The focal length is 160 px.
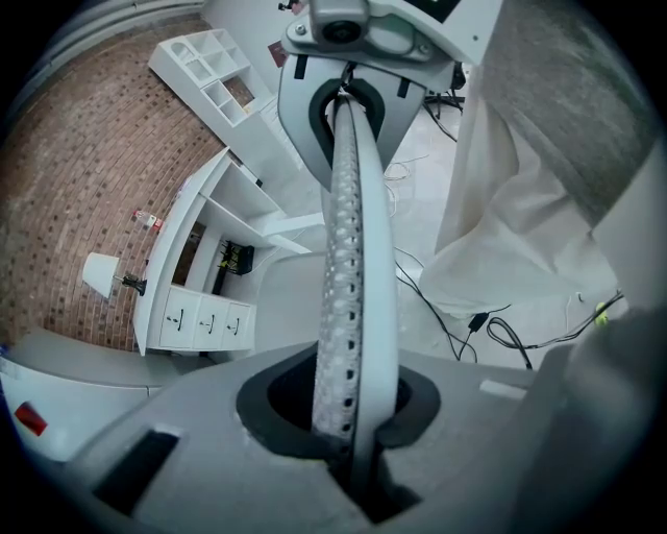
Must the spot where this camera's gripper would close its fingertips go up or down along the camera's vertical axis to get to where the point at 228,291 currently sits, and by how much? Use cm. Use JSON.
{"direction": "down", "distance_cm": 21.3}

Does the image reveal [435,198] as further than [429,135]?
No

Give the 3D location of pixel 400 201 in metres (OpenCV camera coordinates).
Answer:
(0.460, -0.423, 0.995)

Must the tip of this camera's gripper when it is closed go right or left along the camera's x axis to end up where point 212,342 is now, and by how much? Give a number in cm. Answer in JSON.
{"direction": "left", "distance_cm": 72.0}

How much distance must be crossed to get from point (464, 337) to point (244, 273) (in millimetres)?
1630

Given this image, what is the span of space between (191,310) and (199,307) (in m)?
0.051

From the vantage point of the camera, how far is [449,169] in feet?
3.084

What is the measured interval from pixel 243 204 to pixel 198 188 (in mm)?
630

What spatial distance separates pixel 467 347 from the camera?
1.926 ft

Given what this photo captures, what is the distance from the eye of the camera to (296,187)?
1.493 m

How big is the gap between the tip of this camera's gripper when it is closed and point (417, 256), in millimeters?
871

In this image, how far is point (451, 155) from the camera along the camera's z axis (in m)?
0.970

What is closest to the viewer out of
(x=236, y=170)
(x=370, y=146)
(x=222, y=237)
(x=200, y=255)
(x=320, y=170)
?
(x=370, y=146)

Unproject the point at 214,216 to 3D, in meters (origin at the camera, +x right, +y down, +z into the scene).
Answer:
(-0.815, -0.320, 0.901)

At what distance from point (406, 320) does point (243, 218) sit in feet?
5.411

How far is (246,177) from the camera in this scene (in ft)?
3.096

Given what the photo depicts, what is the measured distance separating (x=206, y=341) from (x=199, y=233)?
0.948 metres

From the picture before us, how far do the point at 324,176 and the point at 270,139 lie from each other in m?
1.692

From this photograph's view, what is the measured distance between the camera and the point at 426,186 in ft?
3.167

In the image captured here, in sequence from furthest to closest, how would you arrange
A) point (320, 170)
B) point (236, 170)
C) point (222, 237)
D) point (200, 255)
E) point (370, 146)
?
1. point (222, 237)
2. point (200, 255)
3. point (236, 170)
4. point (320, 170)
5. point (370, 146)

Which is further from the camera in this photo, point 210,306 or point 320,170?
point 210,306

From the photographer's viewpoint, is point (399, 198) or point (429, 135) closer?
point (399, 198)

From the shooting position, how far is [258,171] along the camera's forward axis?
1628mm

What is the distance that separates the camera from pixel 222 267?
1387 mm

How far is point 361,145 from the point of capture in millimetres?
81

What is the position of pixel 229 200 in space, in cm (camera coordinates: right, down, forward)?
(-91.7, -55.3, 119.1)

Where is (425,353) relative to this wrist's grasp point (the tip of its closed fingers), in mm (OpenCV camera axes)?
(449, 394, 546)
